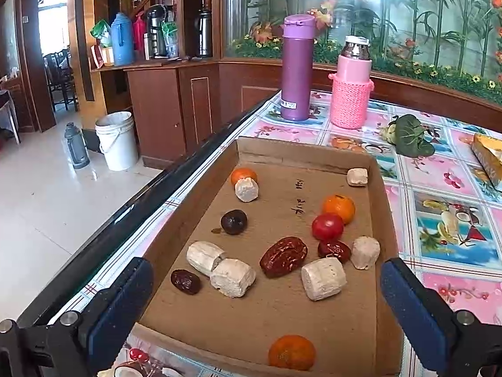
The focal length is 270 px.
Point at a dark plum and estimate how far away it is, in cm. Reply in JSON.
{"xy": [234, 222], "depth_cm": 26.8}
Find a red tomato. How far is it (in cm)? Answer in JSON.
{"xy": [328, 226], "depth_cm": 25.5}
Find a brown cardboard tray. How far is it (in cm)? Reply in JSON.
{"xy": [381, 200], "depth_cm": 28.7}
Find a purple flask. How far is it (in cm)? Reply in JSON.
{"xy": [296, 68], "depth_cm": 50.5}
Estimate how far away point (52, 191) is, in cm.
155.1
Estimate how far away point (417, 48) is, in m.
1.140
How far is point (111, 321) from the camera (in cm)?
6.5
